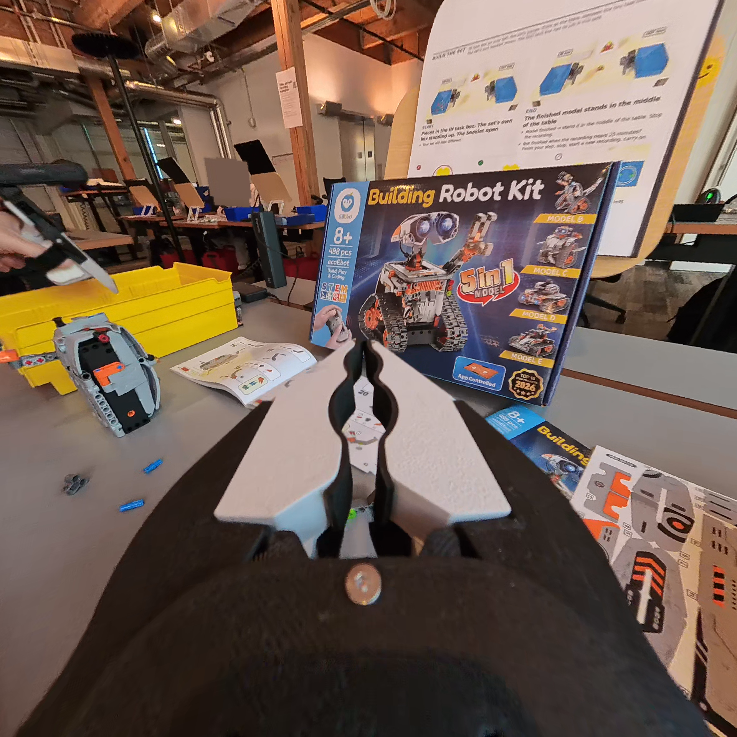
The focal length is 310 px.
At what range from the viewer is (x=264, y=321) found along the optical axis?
1.998 ft

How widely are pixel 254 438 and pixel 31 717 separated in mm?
52

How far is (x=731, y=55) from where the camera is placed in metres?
2.584

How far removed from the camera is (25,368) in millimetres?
370

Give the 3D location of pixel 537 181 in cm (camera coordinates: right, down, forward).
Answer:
(16.0, -17.7, 29.3)

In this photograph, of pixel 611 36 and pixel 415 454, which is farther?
pixel 611 36

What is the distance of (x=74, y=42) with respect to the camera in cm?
216.8

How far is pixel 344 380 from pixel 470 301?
10.46 inches

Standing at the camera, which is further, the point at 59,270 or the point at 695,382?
the point at 59,270

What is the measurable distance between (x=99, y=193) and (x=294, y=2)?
4122 millimetres

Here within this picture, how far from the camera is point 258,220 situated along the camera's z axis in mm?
733

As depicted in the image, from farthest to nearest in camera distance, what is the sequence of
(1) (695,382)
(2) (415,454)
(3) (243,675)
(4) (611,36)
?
(1) (695,382) > (4) (611,36) > (2) (415,454) > (3) (243,675)

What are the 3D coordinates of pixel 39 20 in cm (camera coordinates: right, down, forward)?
(-448.8, -474.5, 421.6)

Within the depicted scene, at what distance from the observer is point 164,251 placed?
432.5 cm

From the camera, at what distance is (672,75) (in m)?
0.285

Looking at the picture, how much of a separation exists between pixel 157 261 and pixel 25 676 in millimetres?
5299

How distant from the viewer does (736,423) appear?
301 millimetres

